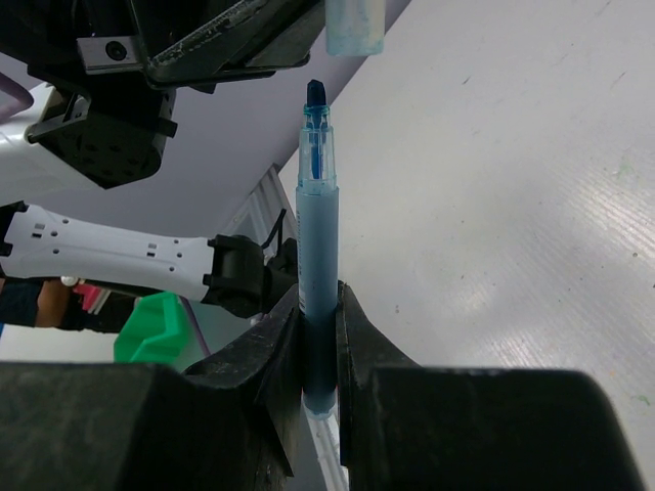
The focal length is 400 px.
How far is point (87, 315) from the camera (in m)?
1.459
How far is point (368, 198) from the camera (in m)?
0.540
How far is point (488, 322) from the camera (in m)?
0.366
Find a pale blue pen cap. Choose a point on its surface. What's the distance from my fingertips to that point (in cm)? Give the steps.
Where the fingertips would meet: pixel (321, 293), depth ≈ 14.9 cm
Pale blue pen cap: pixel (353, 20), depth ≈ 8.1 cm
Forward = object depth - fingertip depth = 8.1 - 14.9 = -6.8 cm
Right of the fingertips ≈ 0.9 cm
Down from the fingertips ≈ -6.3 cm
Total distance = √(forward² + right² + down²) = √((-6.8)² + 0.9² + (-6.3)²) = 9.3 cm
